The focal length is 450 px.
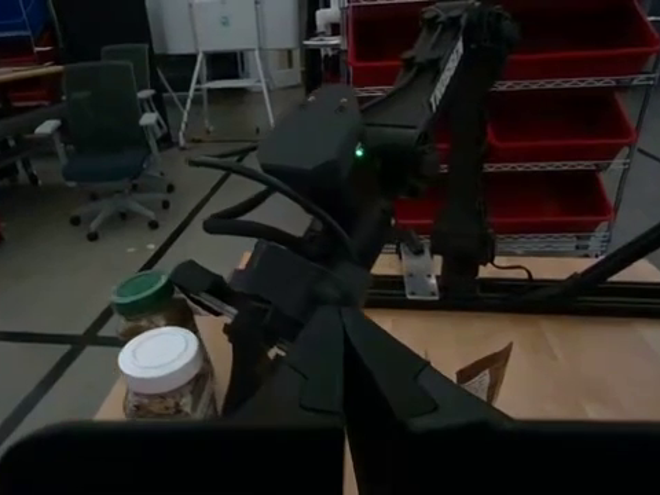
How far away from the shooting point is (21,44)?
4.054 meters

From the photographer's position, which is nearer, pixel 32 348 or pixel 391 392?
pixel 391 392

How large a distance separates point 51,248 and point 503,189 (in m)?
2.656

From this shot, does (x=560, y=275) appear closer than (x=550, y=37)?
Yes

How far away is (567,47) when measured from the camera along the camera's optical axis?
1.864 m

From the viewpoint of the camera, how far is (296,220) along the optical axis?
3067 millimetres

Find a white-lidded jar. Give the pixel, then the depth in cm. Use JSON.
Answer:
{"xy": [164, 378], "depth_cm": 23.3}

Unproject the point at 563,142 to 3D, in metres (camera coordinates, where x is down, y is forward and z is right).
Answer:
(-0.439, 1.920, 0.970)

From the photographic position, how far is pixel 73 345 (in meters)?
1.844

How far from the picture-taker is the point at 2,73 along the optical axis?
292.9 cm

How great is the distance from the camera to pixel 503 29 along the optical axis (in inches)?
18.73

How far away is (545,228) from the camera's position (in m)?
2.036

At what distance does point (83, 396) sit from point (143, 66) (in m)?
2.493

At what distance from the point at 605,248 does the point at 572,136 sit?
0.527 metres

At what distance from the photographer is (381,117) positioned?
35.9 cm

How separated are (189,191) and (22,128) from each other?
122.7 cm

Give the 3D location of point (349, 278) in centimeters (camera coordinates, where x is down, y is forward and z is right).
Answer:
(1.8, 25.5, 1.1)

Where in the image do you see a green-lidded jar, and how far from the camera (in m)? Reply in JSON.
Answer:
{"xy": [145, 297], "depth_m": 0.299}

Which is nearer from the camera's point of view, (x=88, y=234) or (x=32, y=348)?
(x=32, y=348)
